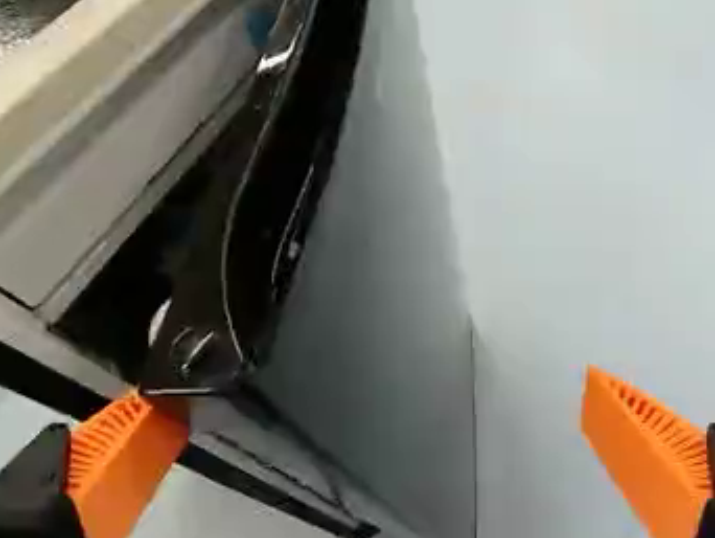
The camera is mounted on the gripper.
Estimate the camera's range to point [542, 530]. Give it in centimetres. 76 centimeters
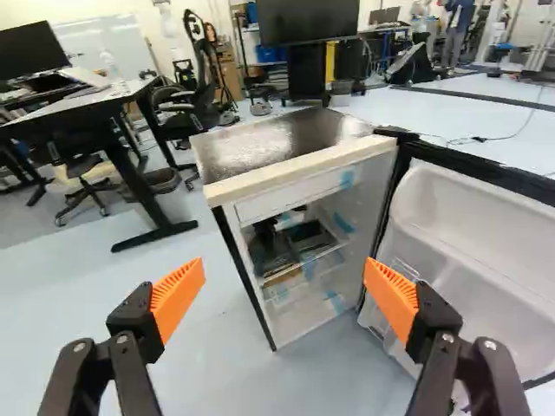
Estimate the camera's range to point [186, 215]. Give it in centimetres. 154 centimeters
